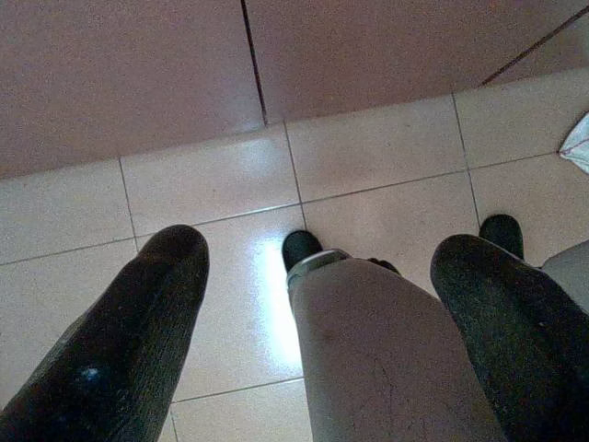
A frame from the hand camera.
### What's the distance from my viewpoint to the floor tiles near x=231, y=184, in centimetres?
That's 61.3 cm.

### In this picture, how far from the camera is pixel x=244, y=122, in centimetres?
Approximately 55.2 cm.

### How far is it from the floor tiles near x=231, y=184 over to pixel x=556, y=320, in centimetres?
Somewhere around 57.4 cm.

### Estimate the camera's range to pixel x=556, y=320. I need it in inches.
Roughly 2.6 in.

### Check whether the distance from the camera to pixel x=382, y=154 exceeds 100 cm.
No

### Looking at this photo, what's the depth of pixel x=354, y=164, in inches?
I'd say 24.2 in.

